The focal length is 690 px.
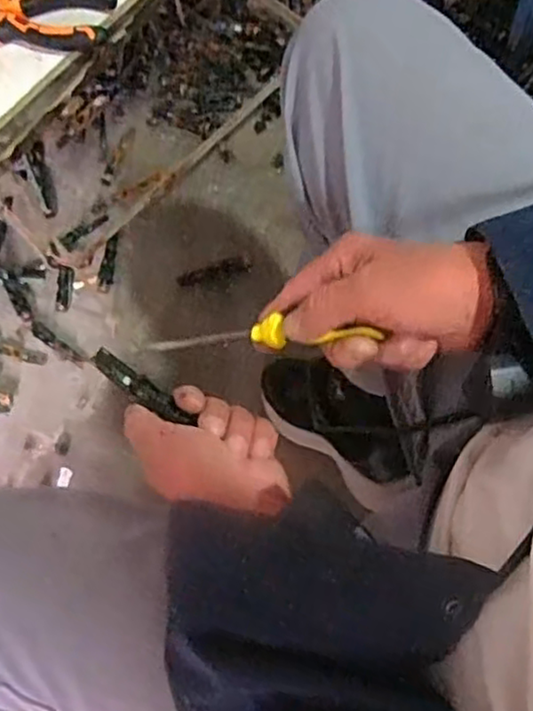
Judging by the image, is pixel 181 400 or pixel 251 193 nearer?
pixel 181 400

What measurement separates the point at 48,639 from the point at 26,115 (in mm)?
374

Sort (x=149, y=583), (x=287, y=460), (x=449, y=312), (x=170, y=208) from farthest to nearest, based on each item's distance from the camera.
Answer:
1. (x=170, y=208)
2. (x=287, y=460)
3. (x=149, y=583)
4. (x=449, y=312)

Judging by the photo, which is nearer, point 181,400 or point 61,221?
point 181,400

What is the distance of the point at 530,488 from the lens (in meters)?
0.324

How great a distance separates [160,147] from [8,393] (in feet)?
1.386

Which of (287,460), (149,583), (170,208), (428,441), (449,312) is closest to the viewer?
(449,312)

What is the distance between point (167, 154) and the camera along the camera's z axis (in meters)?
1.027

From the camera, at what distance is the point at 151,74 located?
1.036m

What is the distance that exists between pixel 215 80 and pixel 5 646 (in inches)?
34.60

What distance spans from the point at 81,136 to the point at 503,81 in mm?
724

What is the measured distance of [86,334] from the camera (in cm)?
94.1

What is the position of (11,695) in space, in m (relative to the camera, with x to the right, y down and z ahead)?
(-0.142, 0.190, 0.368)

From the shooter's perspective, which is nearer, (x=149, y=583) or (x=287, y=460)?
(x=149, y=583)

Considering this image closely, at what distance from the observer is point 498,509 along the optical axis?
0.327 m

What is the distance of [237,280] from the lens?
3.003 ft

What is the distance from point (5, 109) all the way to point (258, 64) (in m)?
0.582

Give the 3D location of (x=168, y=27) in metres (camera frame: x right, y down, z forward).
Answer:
(-0.148, -0.488, 1.047)

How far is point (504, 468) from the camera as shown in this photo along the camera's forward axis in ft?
1.115

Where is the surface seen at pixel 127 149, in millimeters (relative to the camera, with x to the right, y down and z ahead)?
(-207, -305, 1028)

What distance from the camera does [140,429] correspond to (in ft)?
1.347

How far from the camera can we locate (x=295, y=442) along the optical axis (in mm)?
836

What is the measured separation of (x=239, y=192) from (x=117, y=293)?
0.761ft
